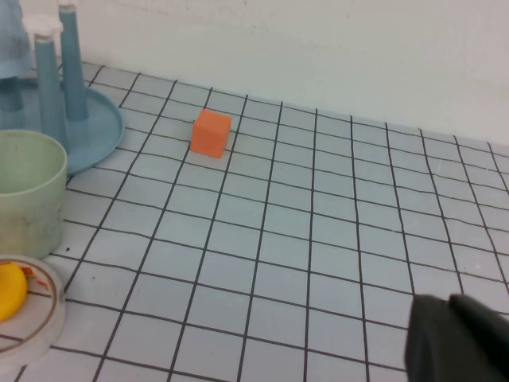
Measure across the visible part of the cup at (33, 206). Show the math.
Actual size ~ 10.0 cm
Opposite edges: (33, 131), (33, 257)
Size in the image = 257 - 131 = 126 px
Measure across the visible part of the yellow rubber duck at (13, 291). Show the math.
Actual size ~ 3.6 cm
Opposite edges: (13, 264), (13, 314)
Size in the image = 314 - 264 = 50 px
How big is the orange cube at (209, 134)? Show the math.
Actual size ~ 4.8 cm
Opposite edges: (204, 153), (216, 112)
Size in the image = sqrt((216 - 204)**2 + (153 - 112)**2) = 43 px
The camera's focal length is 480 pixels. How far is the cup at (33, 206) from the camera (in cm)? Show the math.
Depth = focal length * actual size / size in the image = 480 * 10.0 / 126 = 38.1 cm
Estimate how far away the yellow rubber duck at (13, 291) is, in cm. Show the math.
Depth = focal length * actual size / size in the image = 480 * 3.6 / 50 = 34.6 cm
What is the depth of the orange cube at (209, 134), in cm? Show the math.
Depth = focal length * actual size / size in the image = 480 * 4.8 / 43 = 53.6 cm
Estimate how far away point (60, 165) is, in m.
0.38
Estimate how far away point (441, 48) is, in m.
0.60
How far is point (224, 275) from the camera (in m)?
0.41
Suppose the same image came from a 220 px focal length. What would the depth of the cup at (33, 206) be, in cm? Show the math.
Depth = focal length * actual size / size in the image = 220 * 10.0 / 126 = 17.5 cm
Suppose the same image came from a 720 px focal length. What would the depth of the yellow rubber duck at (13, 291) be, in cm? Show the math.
Depth = focal length * actual size / size in the image = 720 * 3.6 / 50 = 51.8 cm
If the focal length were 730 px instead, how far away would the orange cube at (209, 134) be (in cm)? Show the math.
Depth = focal length * actual size / size in the image = 730 * 4.8 / 43 = 81.5 cm
